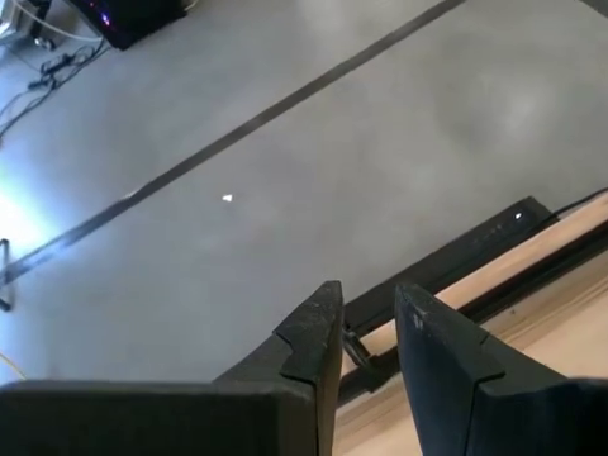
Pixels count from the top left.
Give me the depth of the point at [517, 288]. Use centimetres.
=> 36.8
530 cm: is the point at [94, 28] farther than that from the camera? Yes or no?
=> no
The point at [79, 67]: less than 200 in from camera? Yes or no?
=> yes
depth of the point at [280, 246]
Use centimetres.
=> 153.4
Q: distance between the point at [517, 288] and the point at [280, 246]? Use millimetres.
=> 1199
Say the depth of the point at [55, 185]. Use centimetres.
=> 218.5
